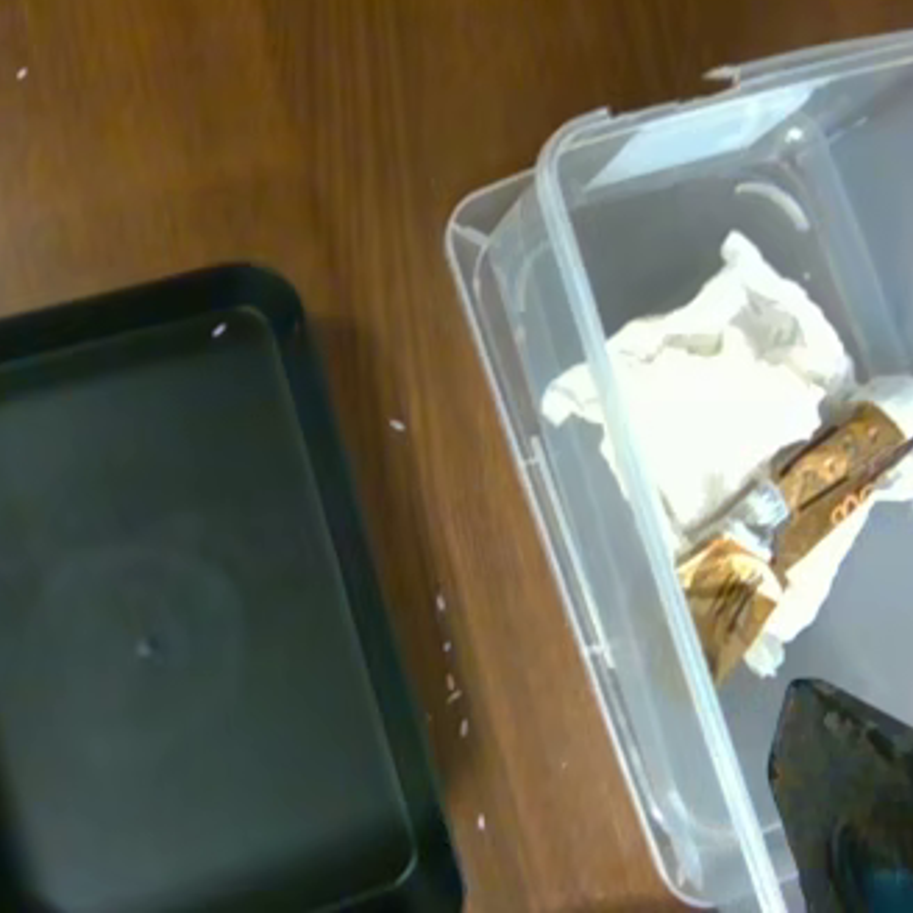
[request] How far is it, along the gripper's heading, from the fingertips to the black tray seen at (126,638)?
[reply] Counting only the direction the gripper points, the black tray is ahead of the jaw tips by 0.216 meters.
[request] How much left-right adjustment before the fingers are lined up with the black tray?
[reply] The lateral offset of the black tray from the gripper fingertips is 0.087 meters left.
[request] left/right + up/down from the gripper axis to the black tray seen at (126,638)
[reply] To line the gripper up with the black tray seen at (126,638) in its own frame, it should move 0.087 meters left and 0.169 meters down.
